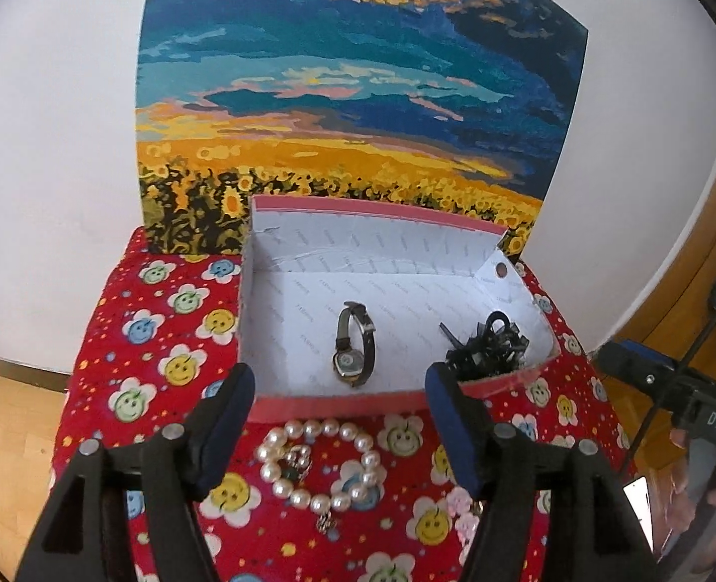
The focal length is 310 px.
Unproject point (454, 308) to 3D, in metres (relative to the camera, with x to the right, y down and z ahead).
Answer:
(0.106, 0.019, 0.328)

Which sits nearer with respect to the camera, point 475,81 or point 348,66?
point 348,66

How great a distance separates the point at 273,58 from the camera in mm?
206

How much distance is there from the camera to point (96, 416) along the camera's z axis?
15.5 cm

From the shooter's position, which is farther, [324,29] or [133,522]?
[324,29]

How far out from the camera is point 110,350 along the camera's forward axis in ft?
0.647

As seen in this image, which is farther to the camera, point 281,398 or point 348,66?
point 348,66

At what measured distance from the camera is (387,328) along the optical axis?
0.945ft

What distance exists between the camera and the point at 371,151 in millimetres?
283

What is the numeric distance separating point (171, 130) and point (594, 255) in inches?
31.18

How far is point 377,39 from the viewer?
211mm

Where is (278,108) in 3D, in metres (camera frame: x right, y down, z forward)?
(-0.069, -0.165, 0.237)

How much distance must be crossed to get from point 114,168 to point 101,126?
58 millimetres

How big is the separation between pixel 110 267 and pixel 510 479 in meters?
0.494

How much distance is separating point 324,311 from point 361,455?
138mm

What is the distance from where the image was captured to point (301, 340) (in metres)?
0.255

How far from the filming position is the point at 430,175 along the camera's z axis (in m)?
0.312

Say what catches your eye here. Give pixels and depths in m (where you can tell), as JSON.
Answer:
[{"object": "box", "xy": [260, 404]}, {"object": "cloth", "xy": [165, 365], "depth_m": 0.206}, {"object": "dangling charm", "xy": [325, 522], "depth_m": 0.158}]
